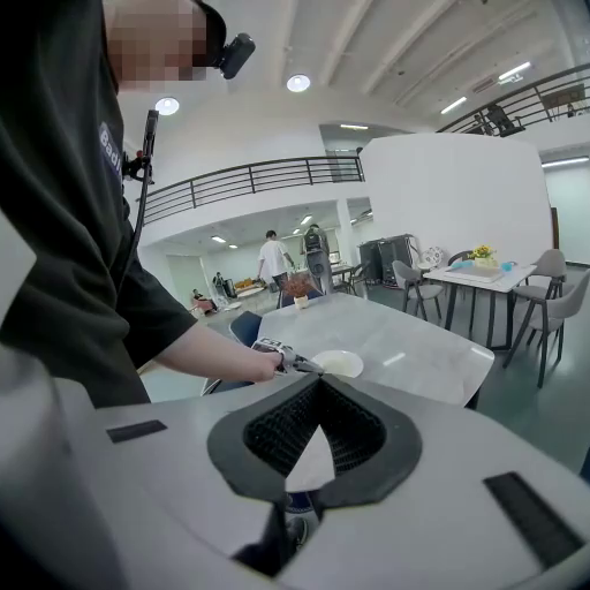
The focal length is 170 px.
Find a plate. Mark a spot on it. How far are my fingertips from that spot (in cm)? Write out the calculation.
Where the fingertips would meet: at (309, 371), depth: about 10.7 cm
Plate: at (345, 363), depth: about 45.5 cm
Ahead = object depth - fingertip depth = 45.5 - 10.7 = 34.8 cm
Right of the fingertips: about 7.6 cm
Down from the fingertips: about 15.1 cm
Total distance = sqrt(ahead^2 + right^2 + down^2) = sqrt(34.8^2 + 7.6^2 + 15.1^2) = 38.7 cm
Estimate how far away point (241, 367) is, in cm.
27.9
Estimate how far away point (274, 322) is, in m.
1.019
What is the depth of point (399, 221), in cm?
368.7
